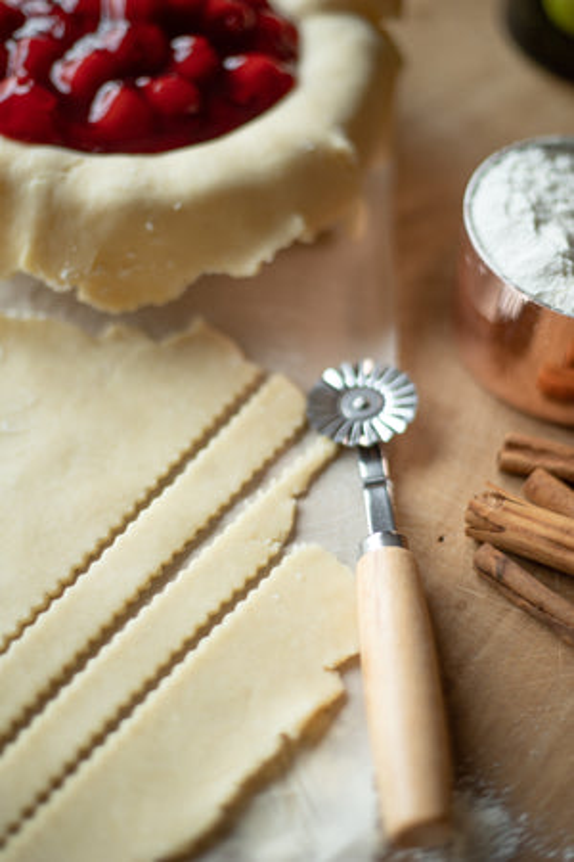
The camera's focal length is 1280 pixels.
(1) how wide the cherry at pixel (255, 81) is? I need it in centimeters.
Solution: 2.1
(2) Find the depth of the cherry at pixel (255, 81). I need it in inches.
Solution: 16.3
